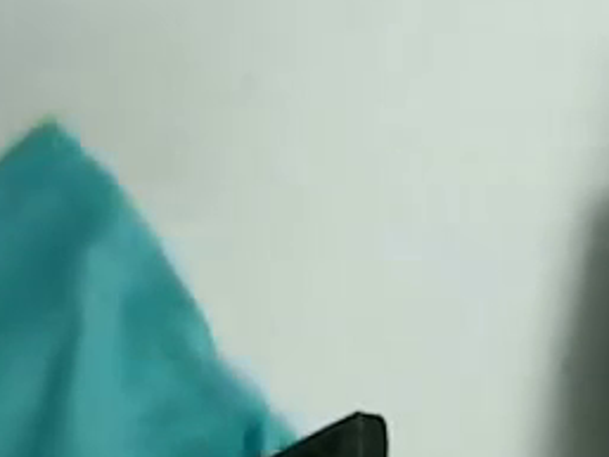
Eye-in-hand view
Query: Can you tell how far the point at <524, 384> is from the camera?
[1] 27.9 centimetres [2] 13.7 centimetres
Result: [1] 27.9 centimetres
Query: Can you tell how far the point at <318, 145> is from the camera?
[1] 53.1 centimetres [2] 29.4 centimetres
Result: [2] 29.4 centimetres
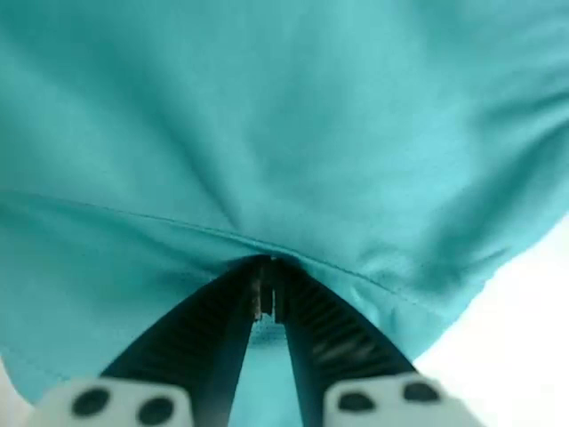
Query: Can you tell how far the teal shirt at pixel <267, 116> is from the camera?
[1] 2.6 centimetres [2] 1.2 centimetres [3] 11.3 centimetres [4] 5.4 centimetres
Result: [3] 11.3 centimetres
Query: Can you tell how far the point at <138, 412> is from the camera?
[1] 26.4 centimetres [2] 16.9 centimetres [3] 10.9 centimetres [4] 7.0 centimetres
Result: [4] 7.0 centimetres
